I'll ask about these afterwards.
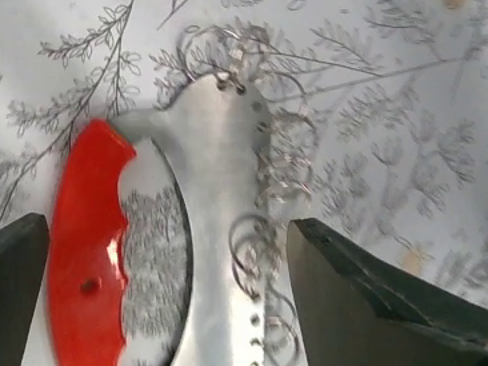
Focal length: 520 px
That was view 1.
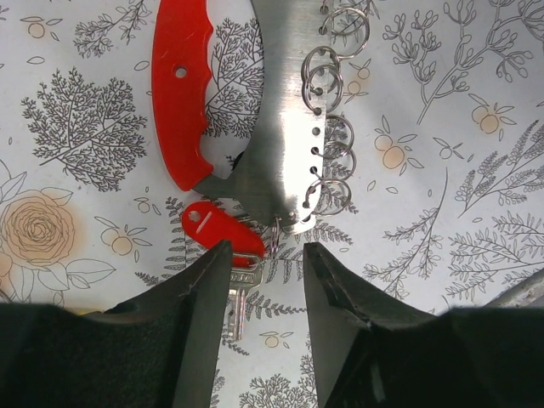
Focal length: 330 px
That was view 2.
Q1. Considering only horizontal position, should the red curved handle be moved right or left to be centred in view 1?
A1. right

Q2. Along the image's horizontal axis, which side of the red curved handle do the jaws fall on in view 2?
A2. right

